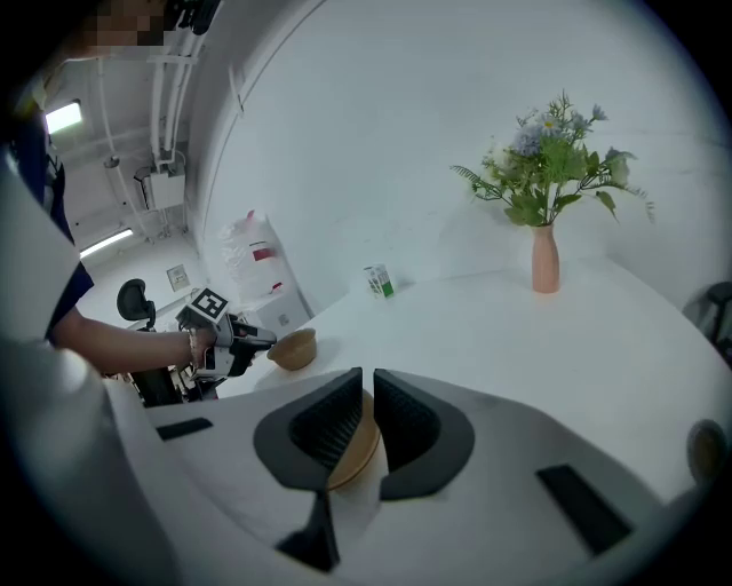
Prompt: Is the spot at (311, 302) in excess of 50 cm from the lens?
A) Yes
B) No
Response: A) Yes

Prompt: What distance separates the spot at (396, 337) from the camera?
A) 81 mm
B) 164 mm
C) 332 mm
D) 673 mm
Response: C) 332 mm

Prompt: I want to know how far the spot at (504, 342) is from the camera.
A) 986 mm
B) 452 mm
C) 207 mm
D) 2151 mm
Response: C) 207 mm

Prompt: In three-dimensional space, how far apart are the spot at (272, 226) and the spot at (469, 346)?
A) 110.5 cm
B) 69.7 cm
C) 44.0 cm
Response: A) 110.5 cm

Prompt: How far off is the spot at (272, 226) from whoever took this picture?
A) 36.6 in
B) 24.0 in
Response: A) 36.6 in

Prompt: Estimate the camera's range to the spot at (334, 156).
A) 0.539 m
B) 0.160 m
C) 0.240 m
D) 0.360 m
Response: A) 0.539 m

